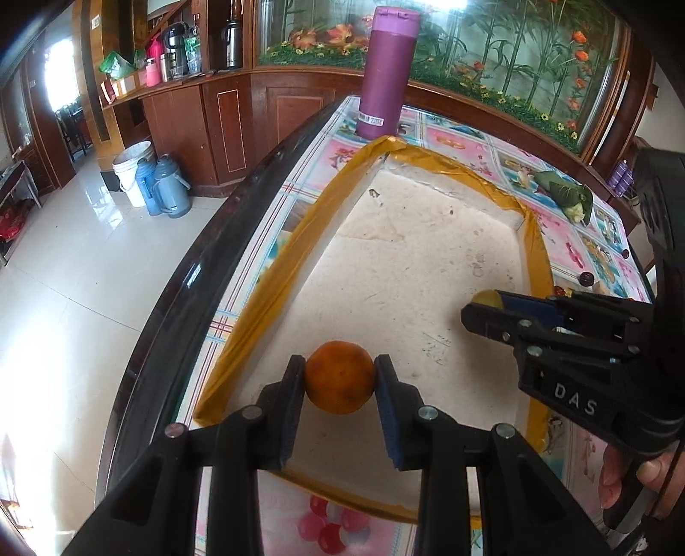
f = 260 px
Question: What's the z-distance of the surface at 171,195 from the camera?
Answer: Around 1.137 metres.

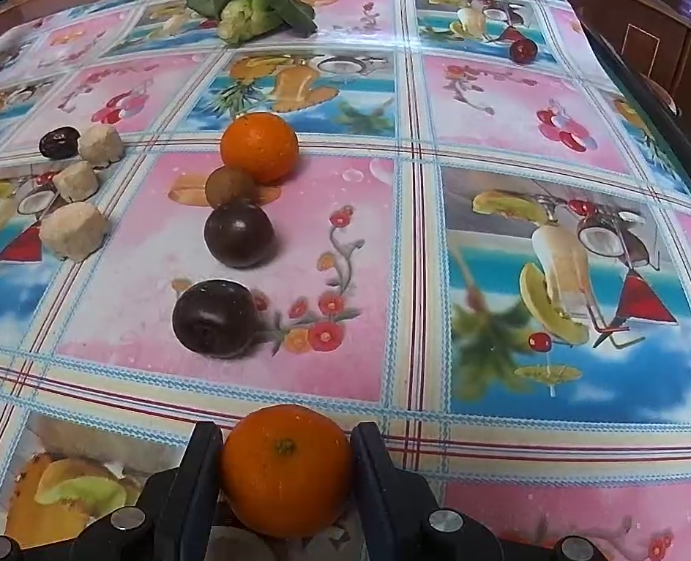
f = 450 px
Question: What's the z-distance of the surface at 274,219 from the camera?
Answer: Around 0.189 metres.

